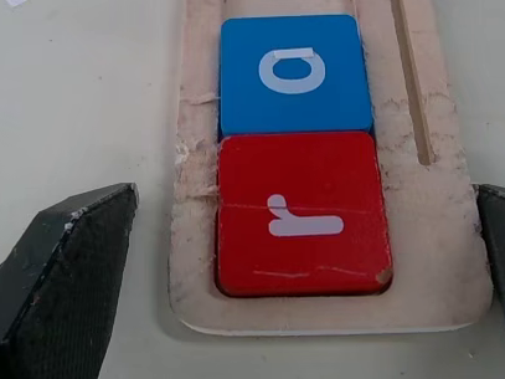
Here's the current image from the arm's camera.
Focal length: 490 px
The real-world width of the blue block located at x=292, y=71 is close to 31 mm.
